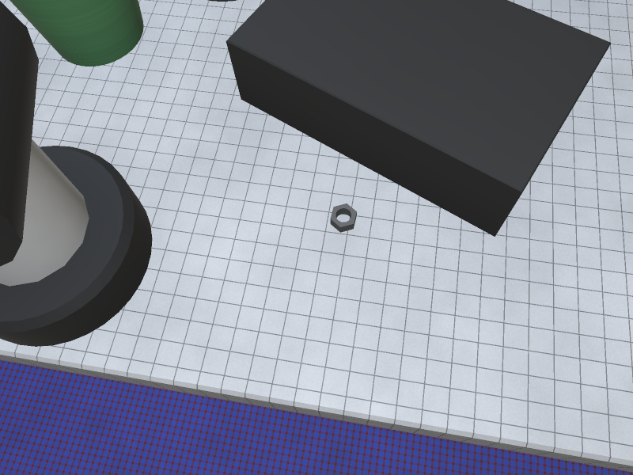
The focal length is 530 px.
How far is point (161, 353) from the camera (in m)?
0.27
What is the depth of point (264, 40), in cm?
28.3
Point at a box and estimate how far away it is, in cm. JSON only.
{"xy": [421, 89], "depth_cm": 26.5}
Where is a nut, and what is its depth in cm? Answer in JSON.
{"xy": [342, 210], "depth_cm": 29.0}
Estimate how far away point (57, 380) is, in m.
1.17
